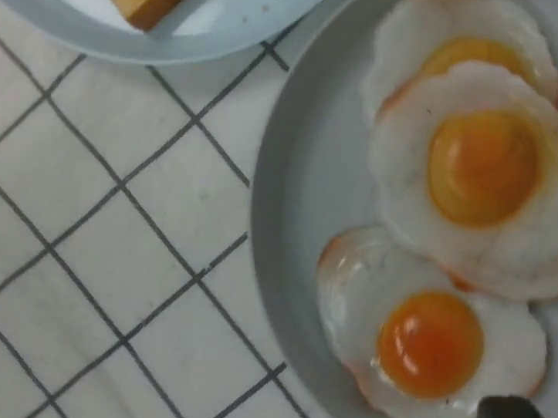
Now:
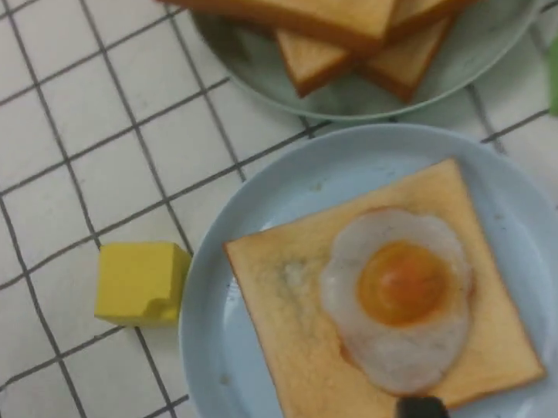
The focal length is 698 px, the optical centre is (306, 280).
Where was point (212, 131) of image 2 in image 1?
out of view
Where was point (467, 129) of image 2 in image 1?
out of view
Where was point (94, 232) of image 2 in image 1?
out of view
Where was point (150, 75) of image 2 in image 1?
out of view
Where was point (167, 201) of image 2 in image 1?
out of view
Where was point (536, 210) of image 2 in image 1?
out of view
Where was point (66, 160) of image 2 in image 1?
out of view
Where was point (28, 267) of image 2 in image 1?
out of view
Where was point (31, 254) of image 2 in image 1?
out of view
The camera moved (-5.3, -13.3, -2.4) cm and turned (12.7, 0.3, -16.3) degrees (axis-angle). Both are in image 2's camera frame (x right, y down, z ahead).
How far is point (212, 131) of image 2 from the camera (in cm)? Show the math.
Match in image 1: out of view, so can't triangulate
Depth by eye ≈ 36.6 cm
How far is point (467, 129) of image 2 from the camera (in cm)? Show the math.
Match in image 1: out of view, so can't triangulate
Depth by eye ≈ 34.9 cm
